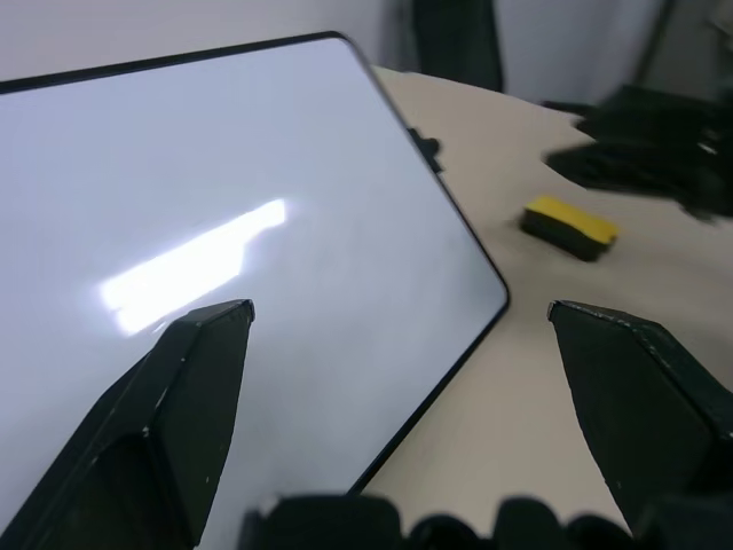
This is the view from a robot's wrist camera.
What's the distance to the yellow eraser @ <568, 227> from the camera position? 0.344 m
